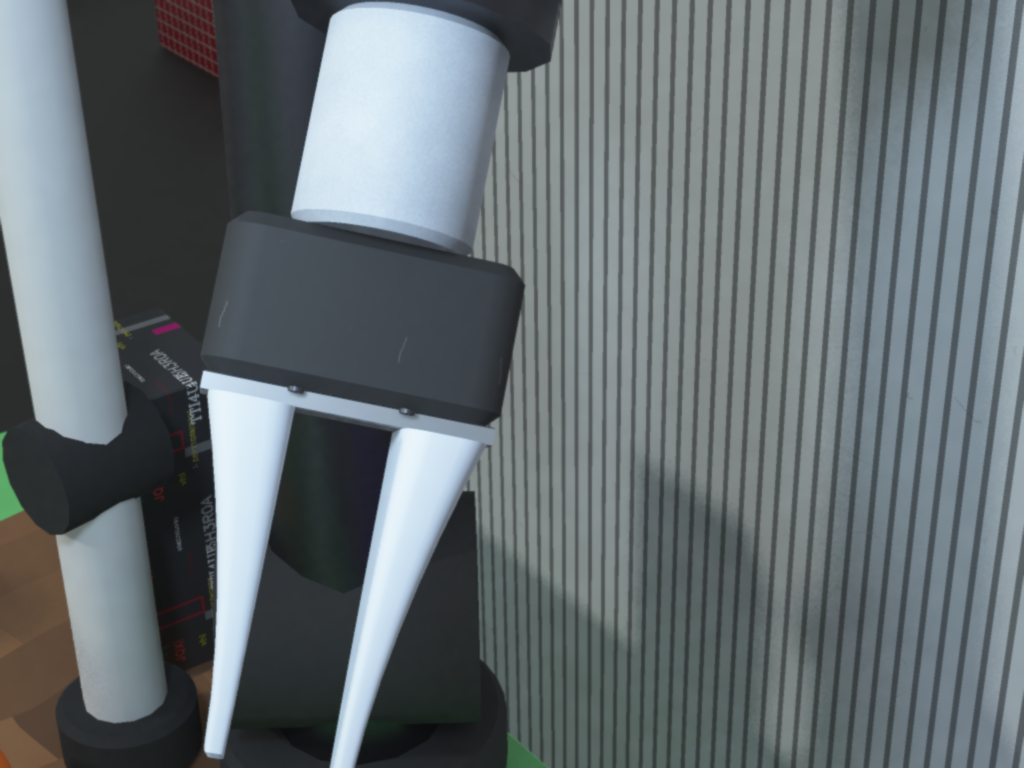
Input: Report the depth value at pixel <736, 429>. (in inches) Just the number.
Output: 41.5
Input: Report the depth value at pixel <603, 683>. (in inches) Just the number.
Output: 49.8
Input: Report the depth value at pixel <281, 575>. (in inches) Just the number.
Output: 32.6
